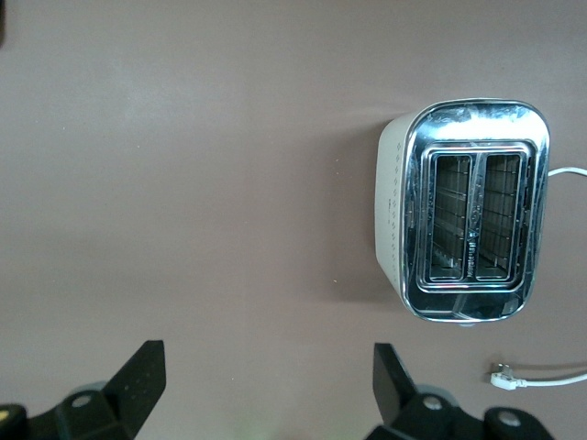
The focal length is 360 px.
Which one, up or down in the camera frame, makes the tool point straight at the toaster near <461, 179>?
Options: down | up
up
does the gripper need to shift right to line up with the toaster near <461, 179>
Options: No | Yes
Yes
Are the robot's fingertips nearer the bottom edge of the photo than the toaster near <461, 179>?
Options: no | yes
yes
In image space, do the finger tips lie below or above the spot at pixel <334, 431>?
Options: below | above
above
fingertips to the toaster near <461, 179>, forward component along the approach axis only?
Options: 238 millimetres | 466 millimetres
238 millimetres
